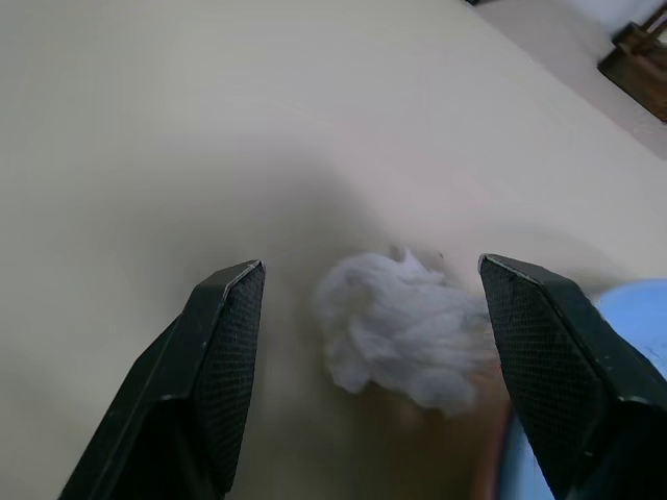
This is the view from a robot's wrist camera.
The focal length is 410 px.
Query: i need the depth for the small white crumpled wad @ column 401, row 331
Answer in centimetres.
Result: 10.8 centimetres
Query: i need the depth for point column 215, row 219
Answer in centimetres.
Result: 11.5 centimetres
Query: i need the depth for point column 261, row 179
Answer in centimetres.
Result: 13.0 centimetres
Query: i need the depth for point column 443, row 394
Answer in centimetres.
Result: 10.5 centimetres
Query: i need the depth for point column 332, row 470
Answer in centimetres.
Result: 9.0 centimetres
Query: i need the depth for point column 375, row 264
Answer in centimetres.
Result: 11.8 centimetres
